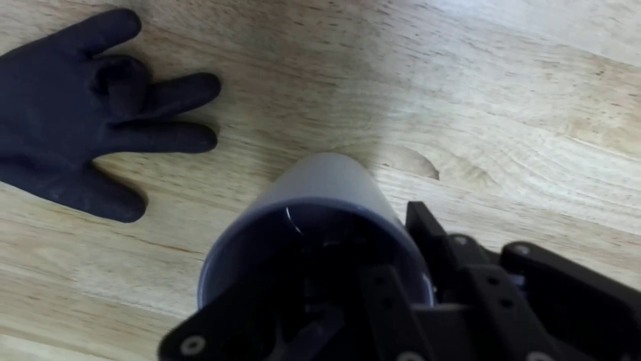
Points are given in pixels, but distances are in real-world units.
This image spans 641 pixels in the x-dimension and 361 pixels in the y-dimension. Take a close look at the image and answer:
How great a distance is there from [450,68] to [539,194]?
0.348 ft

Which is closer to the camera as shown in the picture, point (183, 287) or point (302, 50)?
point (302, 50)

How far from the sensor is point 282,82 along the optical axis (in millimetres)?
235

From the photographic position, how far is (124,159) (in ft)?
0.82

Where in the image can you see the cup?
(326, 175)

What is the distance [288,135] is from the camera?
0.798 ft

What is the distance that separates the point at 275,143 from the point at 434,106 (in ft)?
0.35

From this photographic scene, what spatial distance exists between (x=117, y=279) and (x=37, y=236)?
6.2 centimetres

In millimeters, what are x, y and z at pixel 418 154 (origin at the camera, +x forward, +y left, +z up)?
(245, -64, 18)

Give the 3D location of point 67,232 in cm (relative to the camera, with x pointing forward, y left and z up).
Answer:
(26.2, 18.2, -3.6)

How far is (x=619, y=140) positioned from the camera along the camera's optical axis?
24.1 centimetres

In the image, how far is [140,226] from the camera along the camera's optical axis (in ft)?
0.85

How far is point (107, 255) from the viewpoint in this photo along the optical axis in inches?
10.47

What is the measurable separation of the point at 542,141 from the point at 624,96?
5.6cm

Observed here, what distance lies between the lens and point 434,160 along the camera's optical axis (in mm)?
246

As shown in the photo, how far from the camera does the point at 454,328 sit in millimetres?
90

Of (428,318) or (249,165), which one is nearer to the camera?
(428,318)
